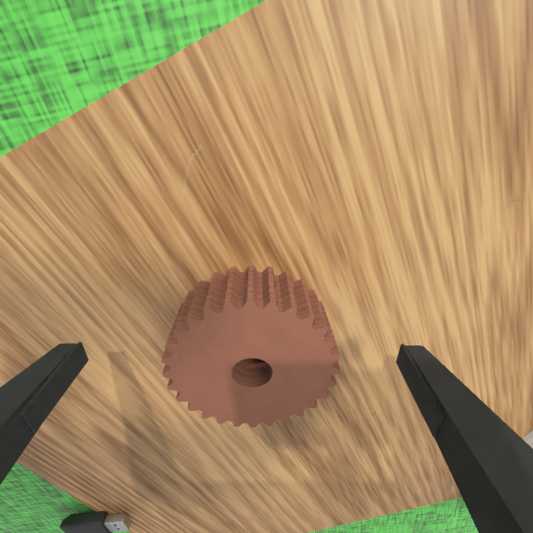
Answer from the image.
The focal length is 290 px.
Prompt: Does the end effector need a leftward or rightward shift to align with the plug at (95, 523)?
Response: left

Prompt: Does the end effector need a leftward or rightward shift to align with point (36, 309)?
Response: left

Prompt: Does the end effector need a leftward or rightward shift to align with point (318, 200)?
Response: right

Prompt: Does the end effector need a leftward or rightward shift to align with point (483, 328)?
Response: right

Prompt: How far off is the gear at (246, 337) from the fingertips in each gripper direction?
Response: right: 0.1 inches, then up: 0.4 inches, then back: 0.1 inches

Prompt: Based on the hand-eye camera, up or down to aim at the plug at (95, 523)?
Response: down

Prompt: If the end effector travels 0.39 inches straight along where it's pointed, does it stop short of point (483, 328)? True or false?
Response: true

